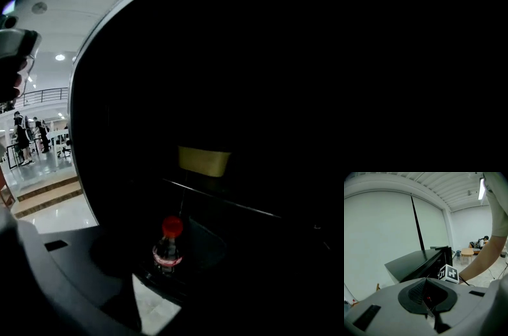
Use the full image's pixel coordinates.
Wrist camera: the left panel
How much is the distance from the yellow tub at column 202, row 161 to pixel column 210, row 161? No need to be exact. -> approximately 13mm
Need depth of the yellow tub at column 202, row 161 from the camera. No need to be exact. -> approximately 166mm
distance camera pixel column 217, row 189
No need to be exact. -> approximately 139mm
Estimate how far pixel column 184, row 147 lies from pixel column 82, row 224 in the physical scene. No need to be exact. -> approximately 1385mm
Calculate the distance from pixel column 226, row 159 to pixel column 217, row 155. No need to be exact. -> approximately 20mm
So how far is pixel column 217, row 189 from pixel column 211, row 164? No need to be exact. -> approximately 43mm
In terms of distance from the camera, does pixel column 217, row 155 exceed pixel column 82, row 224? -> nope
